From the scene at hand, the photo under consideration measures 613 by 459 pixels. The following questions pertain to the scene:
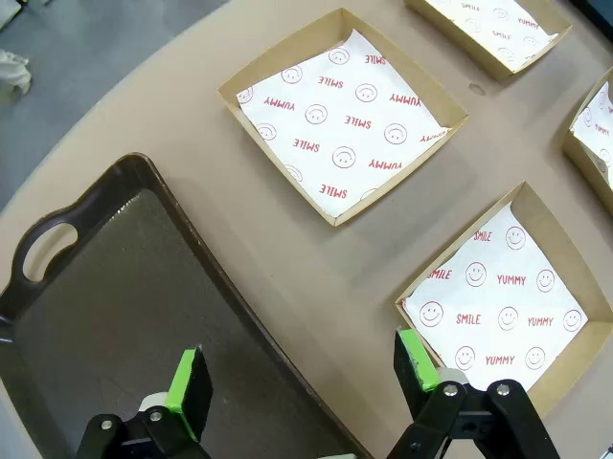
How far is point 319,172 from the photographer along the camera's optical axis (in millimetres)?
257

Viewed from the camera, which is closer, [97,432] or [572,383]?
[97,432]

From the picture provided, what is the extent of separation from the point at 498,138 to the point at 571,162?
78 millimetres

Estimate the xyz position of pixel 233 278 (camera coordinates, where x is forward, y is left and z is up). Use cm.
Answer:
(25.2, 5.4, -3.3)

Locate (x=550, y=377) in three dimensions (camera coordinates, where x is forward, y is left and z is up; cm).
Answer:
(21.3, -19.7, -11.6)

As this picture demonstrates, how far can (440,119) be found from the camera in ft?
0.828

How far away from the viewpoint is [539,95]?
0.826 ft

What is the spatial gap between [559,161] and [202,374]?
310mm

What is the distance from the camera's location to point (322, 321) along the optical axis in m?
0.241

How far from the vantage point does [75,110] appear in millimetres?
790

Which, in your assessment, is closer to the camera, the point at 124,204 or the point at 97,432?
the point at 97,432

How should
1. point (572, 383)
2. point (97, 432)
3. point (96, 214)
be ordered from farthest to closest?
point (96, 214)
point (572, 383)
point (97, 432)

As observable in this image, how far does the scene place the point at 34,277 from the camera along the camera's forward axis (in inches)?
10.56

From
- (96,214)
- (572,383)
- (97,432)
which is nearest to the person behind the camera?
(97,432)

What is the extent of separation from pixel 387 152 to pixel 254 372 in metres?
0.191

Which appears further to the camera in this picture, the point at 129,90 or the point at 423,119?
the point at 129,90

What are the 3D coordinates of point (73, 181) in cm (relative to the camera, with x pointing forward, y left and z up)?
(28.5, 22.9, 5.2)

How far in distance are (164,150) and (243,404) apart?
0.711ft

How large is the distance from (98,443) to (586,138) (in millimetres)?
367

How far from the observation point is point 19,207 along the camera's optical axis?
292 millimetres

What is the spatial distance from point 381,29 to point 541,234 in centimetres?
22.7

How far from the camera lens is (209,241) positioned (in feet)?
0.849

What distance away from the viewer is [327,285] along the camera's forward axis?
24.5 centimetres
